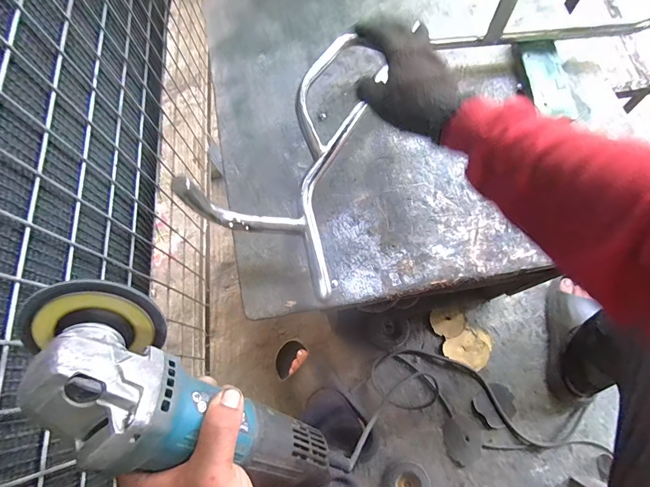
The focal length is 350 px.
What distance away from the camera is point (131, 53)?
59.2cm

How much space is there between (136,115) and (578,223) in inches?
24.80

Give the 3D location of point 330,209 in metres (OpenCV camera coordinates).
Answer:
(0.008, -0.049, 0.499)

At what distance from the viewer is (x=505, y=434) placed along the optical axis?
30.49 inches

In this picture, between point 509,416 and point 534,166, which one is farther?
point 509,416

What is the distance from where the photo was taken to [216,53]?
592mm

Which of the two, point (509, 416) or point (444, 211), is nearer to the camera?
point (444, 211)

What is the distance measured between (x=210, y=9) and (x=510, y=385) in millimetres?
993

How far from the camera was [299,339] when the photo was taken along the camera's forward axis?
33.16 inches

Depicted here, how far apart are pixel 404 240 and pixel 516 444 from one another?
615mm

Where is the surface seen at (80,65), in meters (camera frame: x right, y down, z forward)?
(-0.321, -0.234, 0.462)

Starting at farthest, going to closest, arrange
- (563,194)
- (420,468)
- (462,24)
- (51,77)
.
(420,468)
(462,24)
(51,77)
(563,194)

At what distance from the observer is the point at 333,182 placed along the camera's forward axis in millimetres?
509

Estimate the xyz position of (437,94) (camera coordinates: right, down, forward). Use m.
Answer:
(0.113, -0.150, 0.354)

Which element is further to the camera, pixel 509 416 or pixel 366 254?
pixel 509 416

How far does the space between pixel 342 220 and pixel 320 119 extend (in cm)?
17.0

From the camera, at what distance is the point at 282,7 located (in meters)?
0.620

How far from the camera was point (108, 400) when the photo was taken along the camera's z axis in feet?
0.679

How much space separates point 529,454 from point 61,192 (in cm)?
97.6

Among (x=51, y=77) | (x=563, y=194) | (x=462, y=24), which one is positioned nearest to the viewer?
(x=563, y=194)

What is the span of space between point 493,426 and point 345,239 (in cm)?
61.2

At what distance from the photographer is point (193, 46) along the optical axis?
897 mm

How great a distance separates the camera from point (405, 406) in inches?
31.65
